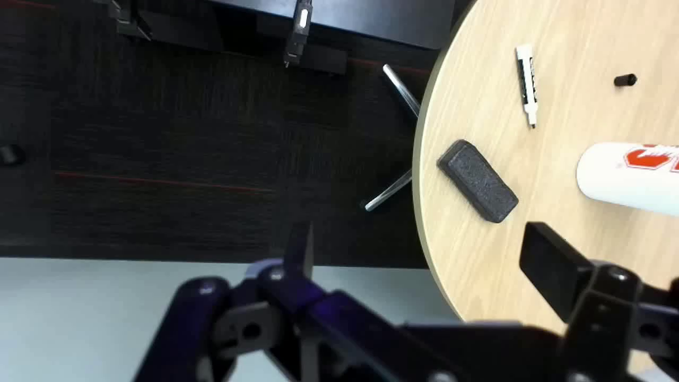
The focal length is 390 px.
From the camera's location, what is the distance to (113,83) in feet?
3.481

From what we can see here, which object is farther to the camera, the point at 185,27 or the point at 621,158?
the point at 185,27

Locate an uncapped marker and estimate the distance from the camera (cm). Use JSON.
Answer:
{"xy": [527, 85], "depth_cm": 55.0}

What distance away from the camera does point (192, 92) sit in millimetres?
1111

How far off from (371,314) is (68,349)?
0.862 m

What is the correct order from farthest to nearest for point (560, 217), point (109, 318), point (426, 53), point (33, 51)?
1. point (426, 53)
2. point (33, 51)
3. point (109, 318)
4. point (560, 217)

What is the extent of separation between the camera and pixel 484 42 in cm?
53.5

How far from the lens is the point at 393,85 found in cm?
119.5

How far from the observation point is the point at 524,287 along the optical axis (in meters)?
0.616

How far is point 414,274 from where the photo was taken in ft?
4.286

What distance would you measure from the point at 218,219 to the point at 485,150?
2.845 ft

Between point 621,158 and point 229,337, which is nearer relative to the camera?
point 229,337

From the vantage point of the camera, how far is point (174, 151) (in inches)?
44.48

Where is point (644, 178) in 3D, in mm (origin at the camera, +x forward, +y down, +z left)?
(507, -19, -393)

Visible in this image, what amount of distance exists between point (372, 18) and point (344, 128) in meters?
0.494

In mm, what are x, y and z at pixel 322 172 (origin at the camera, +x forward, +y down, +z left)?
(1229, -64, 62)

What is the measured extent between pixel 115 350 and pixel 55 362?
0.093m

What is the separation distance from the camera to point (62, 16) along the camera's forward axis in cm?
100.4
